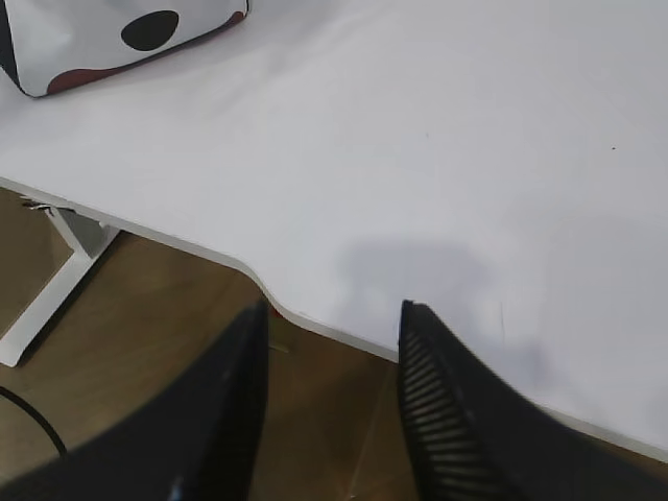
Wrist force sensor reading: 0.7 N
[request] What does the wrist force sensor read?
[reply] The wrist force sensor reads 0.7 N.
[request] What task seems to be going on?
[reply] No clear task is visible; the empty gripper is just held near the edge of a white table.
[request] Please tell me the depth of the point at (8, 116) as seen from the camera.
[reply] 45.0 cm
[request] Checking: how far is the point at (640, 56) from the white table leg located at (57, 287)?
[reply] 123.4 cm
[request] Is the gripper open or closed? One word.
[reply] Open
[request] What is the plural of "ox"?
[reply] The plural is "oxen".
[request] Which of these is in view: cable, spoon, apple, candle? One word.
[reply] Cable
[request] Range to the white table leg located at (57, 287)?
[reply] 122.3 cm
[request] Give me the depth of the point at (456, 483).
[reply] 7.6 cm
